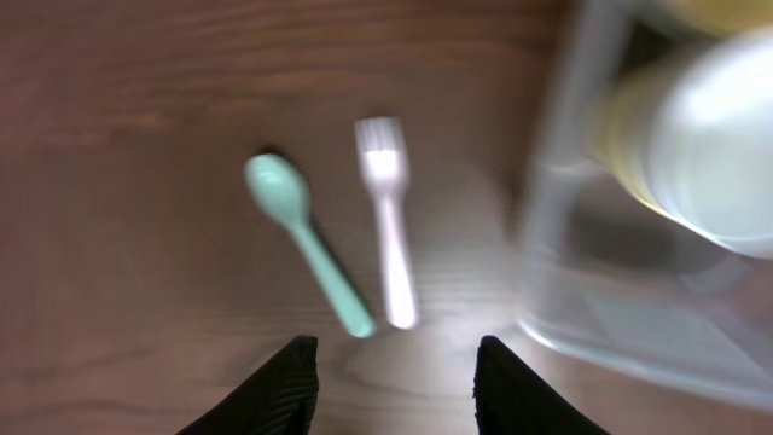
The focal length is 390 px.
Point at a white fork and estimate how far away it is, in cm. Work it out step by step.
Pixel: (379, 133)
Edge pixels: (375, 117), (412, 326)
Apparent span = √((412 − 375)² + (326 − 117)²) = 212 px
Real span ≈ 15.9 cm
Depth = focal length × real span ÷ apparent span = 390 × 15.9 ÷ 212 = 29.2 cm
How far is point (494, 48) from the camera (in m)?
0.255
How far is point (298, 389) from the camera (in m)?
0.084
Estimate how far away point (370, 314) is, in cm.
31.1
